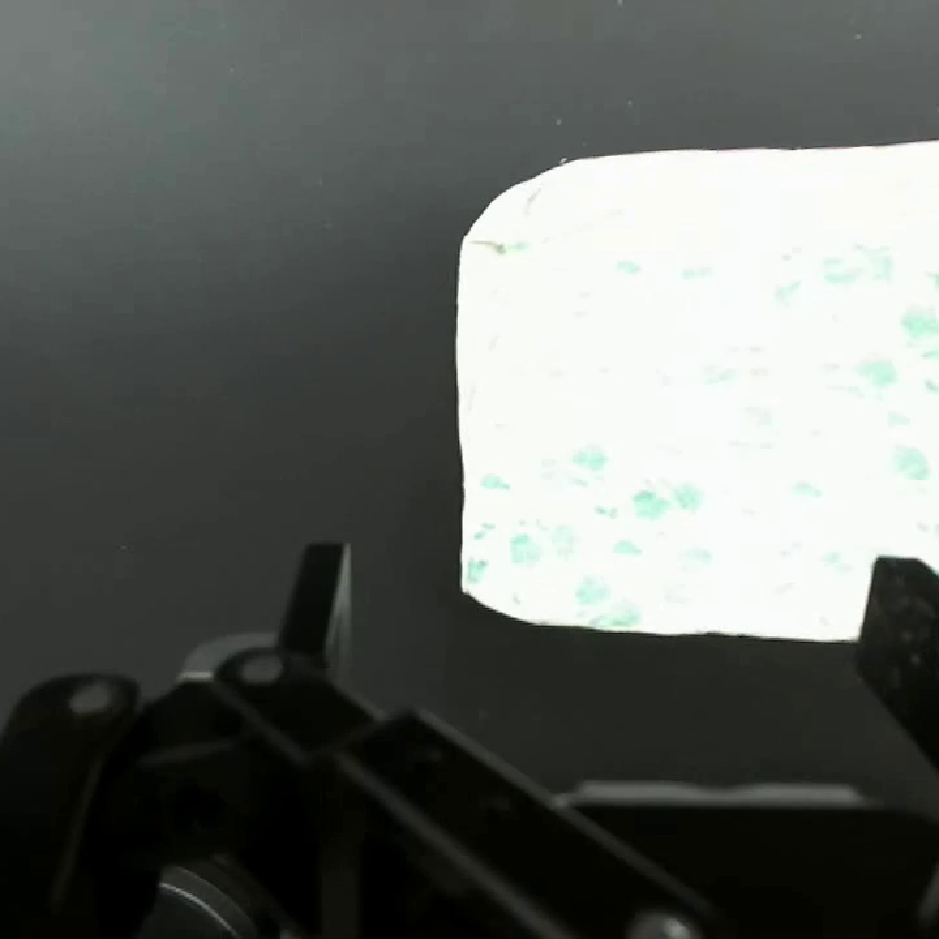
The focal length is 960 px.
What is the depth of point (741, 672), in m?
0.38
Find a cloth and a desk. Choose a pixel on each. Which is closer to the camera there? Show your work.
Cloth: at (720, 391), depth ≈ 34.9 cm
Desk: at (180, 431), depth ≈ 39.5 cm
Depths: 34.9 < 39.5
Closer: cloth
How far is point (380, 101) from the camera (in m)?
0.34
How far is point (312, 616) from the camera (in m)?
0.13
